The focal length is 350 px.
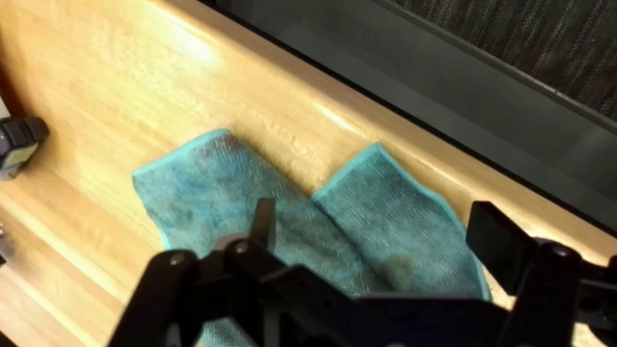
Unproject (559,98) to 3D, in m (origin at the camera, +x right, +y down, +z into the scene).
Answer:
(0.662, -0.199, 0.935)

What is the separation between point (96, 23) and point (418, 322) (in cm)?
25.3

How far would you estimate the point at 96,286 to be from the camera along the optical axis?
14.13 inches

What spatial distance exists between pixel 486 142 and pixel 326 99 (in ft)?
3.299

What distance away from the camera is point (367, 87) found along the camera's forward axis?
1.139 meters

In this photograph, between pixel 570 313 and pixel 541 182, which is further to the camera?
pixel 541 182

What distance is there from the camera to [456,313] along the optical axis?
8.9cm

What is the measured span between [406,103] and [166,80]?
3.228 feet

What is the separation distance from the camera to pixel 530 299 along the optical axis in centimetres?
8.5

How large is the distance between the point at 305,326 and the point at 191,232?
18.7cm

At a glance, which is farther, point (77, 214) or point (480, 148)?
point (480, 148)

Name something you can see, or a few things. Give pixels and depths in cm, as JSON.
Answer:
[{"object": "towel", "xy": [405, 226], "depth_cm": 18.3}]

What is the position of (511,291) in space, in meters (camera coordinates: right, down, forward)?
(0.074, 0.043, 0.130)

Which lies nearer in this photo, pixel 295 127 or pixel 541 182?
pixel 295 127

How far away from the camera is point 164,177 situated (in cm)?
22.3

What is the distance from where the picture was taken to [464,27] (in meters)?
0.969

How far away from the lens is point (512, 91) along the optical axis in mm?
975

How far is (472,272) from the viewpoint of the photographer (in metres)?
0.166
